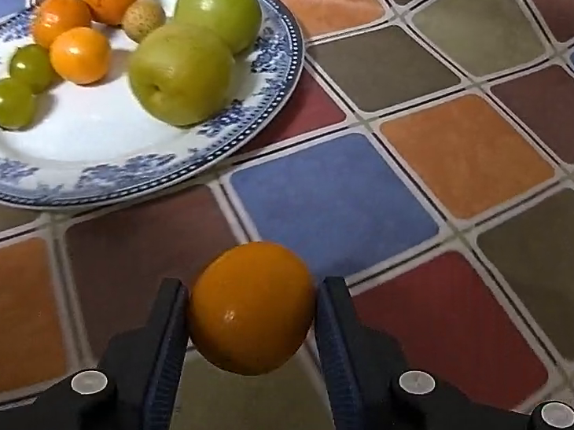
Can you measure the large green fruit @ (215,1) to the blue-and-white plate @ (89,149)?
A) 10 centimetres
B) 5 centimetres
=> A
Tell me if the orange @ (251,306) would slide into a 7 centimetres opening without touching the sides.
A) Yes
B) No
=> A
